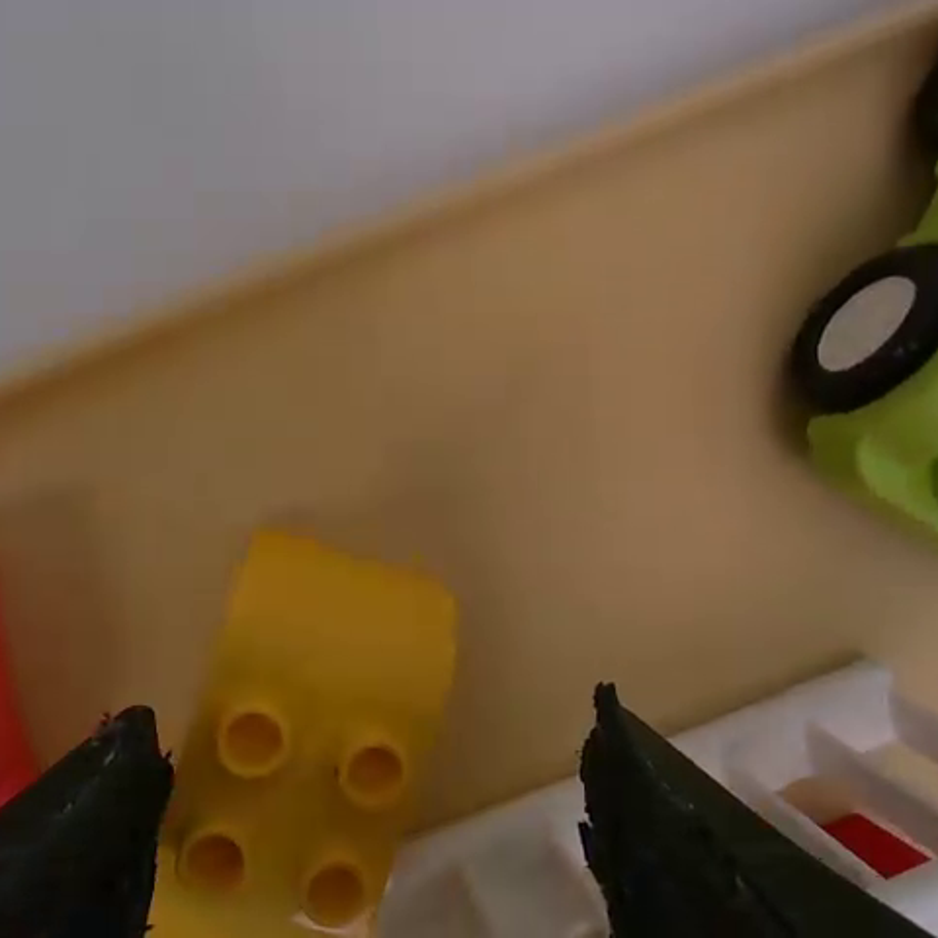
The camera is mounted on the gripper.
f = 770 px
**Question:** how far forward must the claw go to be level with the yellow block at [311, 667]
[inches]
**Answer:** 0.3

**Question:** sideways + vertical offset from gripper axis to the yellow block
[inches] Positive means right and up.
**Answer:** (-0.3, 0.3)

